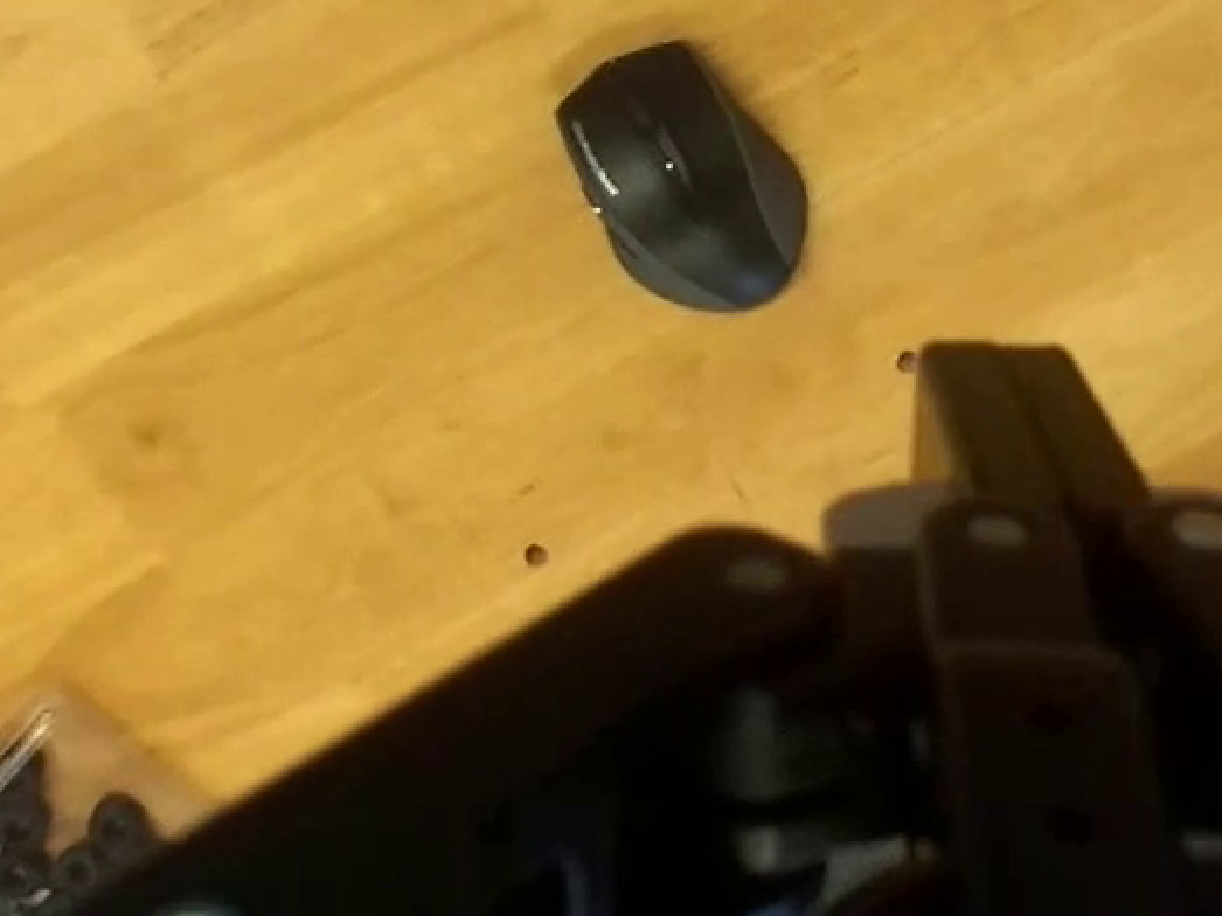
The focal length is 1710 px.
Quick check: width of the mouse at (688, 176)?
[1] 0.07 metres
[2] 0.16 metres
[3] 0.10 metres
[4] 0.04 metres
[1] 0.07 metres
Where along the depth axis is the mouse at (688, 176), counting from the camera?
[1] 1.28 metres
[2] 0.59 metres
[2] 0.59 metres
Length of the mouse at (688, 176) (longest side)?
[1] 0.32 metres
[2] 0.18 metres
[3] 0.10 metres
[3] 0.10 metres
